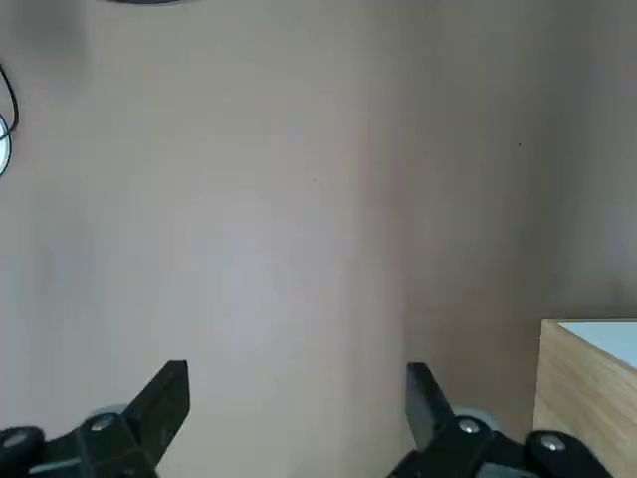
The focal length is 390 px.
Relative to the camera, the cabinet at 587,398 sits at a depth of 49.3 cm.
Between the point at 418,384 and the point at 246,407, the greater distance from the camera belongs to the point at 246,407.
Measured from the camera, the point at 287,361 is 61.2 cm away.
The point at 524,254 appears at a camera distance of 57.7 cm.
